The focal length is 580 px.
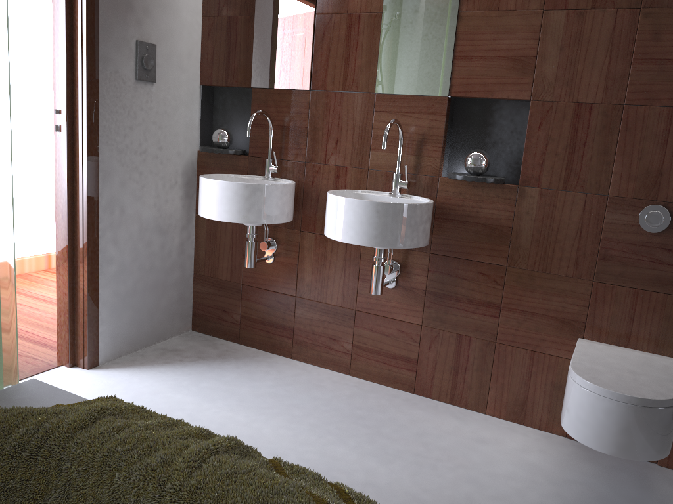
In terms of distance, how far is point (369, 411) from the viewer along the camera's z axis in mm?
2362

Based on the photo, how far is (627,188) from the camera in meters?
2.06

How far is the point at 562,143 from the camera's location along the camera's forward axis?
7.01 ft

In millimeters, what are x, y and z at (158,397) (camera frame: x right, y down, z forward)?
(-715, 584, 2336)

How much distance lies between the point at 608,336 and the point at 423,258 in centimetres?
76

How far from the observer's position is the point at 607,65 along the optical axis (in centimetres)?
203

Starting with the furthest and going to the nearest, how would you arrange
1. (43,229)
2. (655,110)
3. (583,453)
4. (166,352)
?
(43,229) > (166,352) > (583,453) > (655,110)

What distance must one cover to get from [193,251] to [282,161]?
718 mm

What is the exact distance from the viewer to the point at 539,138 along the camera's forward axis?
85.5 inches

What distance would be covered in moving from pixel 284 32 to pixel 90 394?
1.74m

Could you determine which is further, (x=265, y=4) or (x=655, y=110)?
(x=265, y=4)

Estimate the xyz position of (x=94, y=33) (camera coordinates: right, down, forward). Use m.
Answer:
(-0.95, -0.86, 2.29)

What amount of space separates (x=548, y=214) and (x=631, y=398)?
2.57 ft

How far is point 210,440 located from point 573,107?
5.67ft

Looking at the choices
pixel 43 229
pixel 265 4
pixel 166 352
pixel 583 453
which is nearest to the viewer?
pixel 583 453

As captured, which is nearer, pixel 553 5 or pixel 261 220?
pixel 553 5

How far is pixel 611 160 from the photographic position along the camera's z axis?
2.07m

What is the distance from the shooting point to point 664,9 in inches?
76.0

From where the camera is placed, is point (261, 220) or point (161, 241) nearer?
point (261, 220)

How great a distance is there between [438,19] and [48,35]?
9.18ft

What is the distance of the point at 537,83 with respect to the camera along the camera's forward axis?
2.15 metres

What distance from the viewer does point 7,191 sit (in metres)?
1.30

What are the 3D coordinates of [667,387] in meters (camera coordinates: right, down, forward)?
(0.98, 0.40, 1.72)
